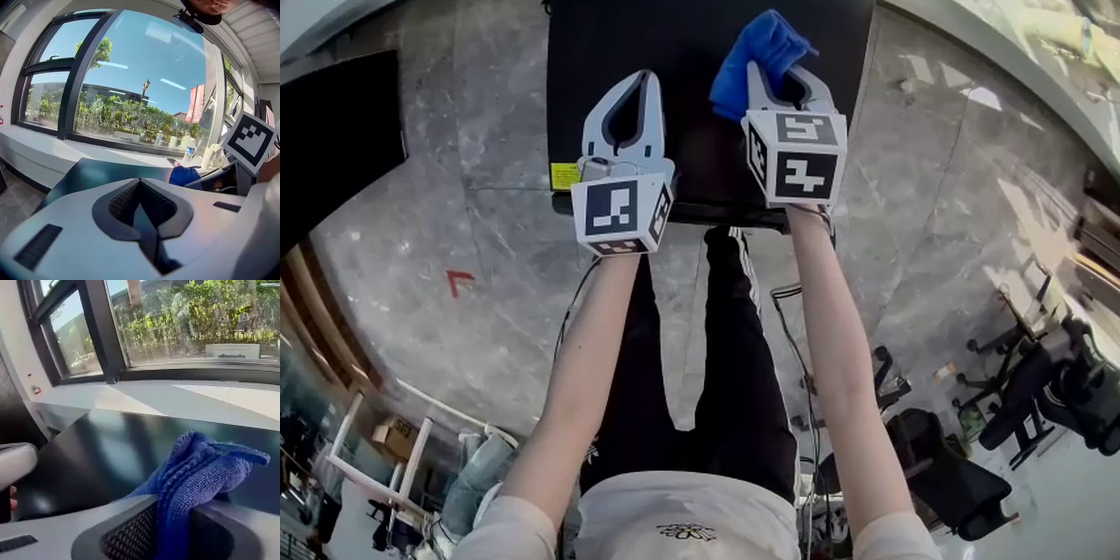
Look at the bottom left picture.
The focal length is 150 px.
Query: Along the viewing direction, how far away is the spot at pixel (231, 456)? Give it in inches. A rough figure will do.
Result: 3in
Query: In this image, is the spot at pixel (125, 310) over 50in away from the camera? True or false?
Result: false
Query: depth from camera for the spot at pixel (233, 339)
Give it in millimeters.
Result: 480mm
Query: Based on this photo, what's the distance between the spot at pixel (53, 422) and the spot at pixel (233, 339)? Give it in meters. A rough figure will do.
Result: 1.36m
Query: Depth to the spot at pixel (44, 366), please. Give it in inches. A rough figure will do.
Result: 52in
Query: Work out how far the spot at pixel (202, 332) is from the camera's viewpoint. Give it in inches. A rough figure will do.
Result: 21in
